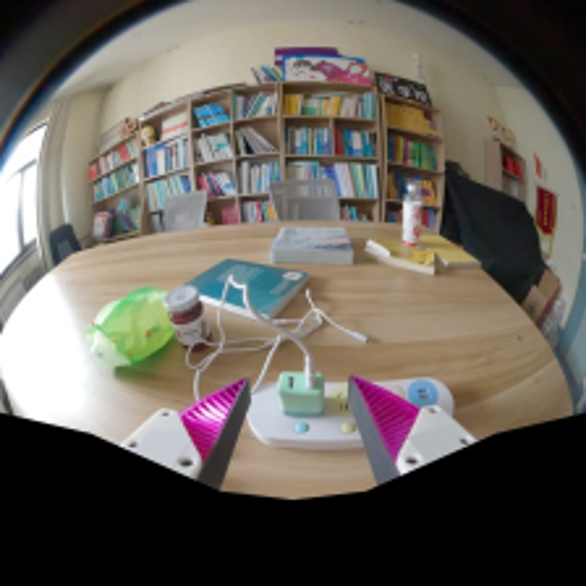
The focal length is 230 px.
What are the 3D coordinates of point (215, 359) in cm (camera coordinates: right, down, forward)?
(-11.7, 10.1, 32.1)

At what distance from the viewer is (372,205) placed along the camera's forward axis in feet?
6.097

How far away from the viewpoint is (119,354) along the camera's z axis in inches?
10.01

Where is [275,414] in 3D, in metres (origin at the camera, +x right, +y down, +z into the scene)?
(-0.018, 0.126, 0.213)

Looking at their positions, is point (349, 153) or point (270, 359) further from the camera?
point (349, 153)

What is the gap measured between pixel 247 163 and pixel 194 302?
5.944 feet

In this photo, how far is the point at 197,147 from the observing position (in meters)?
1.630

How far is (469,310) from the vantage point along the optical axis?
38.4 cm

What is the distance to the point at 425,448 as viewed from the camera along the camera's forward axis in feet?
0.203

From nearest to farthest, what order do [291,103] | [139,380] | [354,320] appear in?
1. [139,380]
2. [354,320]
3. [291,103]

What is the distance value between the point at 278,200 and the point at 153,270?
0.956m

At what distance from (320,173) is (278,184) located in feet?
1.846

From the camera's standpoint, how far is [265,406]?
0.221 metres

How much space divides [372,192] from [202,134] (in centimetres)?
162.1

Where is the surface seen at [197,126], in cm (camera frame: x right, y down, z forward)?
(-88.4, -152.5, 153.8)

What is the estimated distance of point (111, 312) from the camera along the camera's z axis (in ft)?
0.912

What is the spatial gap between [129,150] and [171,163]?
716 mm

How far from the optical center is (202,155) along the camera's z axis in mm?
1667

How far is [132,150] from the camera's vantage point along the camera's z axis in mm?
1605

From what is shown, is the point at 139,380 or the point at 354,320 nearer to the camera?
the point at 139,380

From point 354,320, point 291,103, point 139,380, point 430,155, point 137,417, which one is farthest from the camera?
point 430,155

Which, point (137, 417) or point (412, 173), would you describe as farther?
point (412, 173)

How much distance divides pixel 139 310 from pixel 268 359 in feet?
0.742
